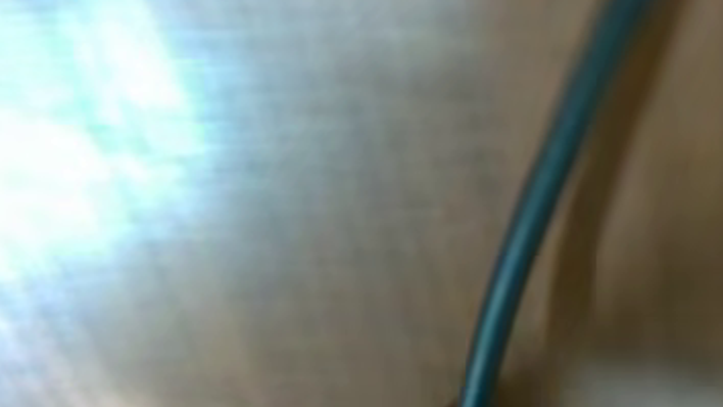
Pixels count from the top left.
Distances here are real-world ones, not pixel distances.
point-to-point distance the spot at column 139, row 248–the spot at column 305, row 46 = 3.6 cm
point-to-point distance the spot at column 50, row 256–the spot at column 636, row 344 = 7.8 cm
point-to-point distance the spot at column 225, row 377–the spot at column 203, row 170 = 3.2 cm
